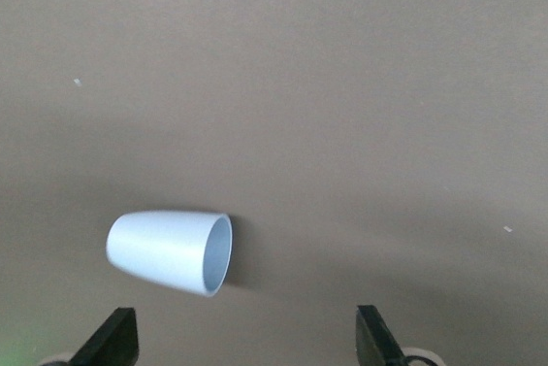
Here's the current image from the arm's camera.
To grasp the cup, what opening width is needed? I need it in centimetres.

6.9 cm.

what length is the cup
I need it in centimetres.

11.9 cm.

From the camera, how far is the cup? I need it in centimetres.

34.2 cm.

